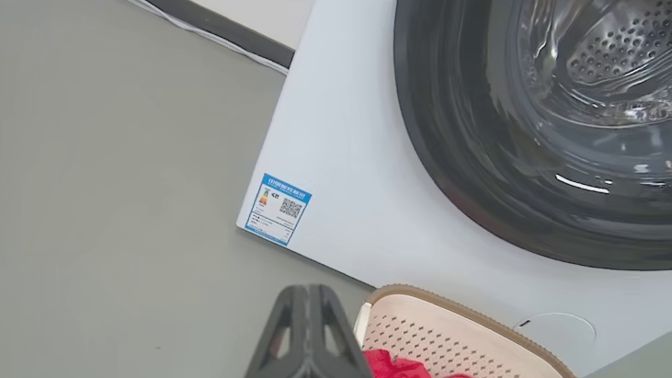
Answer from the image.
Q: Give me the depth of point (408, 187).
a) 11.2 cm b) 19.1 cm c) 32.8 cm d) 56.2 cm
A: d
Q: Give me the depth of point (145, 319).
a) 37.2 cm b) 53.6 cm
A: b
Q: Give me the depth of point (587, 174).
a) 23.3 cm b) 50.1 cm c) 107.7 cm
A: b
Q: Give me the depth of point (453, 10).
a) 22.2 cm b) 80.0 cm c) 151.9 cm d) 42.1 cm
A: d
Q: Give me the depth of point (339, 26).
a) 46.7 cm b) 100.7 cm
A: a
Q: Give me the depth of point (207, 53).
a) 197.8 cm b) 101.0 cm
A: b
